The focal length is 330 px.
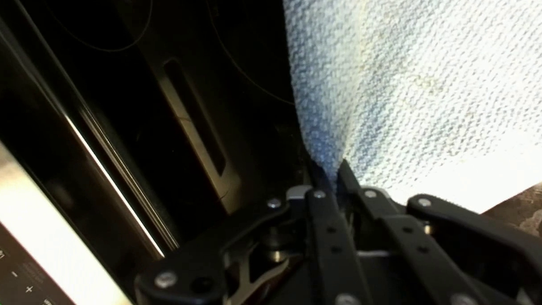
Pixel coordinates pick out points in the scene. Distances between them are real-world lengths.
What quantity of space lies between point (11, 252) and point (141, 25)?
36.6 centimetres

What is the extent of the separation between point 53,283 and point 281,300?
0.371m

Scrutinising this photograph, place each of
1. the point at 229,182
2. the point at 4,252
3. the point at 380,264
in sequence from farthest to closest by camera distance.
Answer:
the point at 229,182
the point at 4,252
the point at 380,264

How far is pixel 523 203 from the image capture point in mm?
336

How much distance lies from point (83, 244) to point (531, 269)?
1.354ft

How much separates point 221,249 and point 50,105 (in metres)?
0.437

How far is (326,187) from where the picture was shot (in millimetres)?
140

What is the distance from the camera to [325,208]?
11.8 centimetres

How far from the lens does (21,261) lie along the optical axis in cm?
33.2

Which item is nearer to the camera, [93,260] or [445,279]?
[445,279]

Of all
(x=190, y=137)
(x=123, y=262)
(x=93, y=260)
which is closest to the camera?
(x=93, y=260)

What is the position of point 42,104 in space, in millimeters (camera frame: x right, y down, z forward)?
(-295, -62, 422)

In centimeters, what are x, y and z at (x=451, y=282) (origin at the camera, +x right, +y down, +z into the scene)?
(4.2, 3.0, 7.6)

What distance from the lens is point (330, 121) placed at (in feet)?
0.516

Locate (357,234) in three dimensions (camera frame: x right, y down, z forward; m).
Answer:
(0.036, 0.034, 0.135)

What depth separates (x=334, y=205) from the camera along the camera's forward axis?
0.122 meters

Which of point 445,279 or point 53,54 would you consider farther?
point 53,54

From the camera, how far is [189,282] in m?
0.085

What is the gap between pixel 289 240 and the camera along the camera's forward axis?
0.403 ft

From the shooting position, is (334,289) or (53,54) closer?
(334,289)

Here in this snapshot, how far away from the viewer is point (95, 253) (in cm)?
38.5
